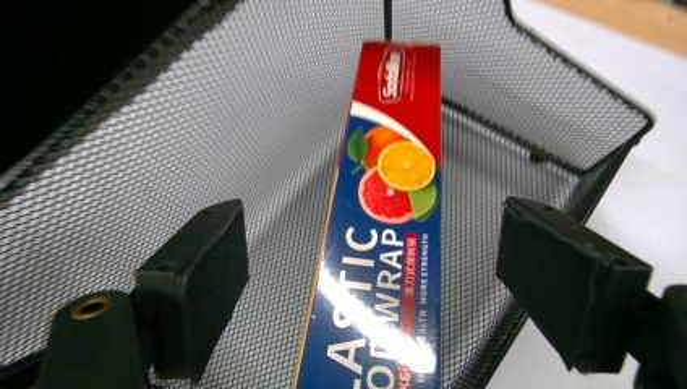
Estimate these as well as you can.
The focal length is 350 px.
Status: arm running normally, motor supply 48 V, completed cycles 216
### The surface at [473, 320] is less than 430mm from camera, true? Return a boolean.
true

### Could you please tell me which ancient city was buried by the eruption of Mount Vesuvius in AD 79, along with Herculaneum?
The city of Pompeii was buried by that eruption.

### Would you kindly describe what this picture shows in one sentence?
A long red and blue box of plastic food wrap with citrus fruit printed on it lies in a black mesh basket, with dark gripper fingers on either side.

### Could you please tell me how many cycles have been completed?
216 cycles

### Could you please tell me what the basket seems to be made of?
The basket seems to be made of metal mesh.

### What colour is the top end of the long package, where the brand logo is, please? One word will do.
Red

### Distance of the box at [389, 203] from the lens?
164mm

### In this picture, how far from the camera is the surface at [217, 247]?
79mm

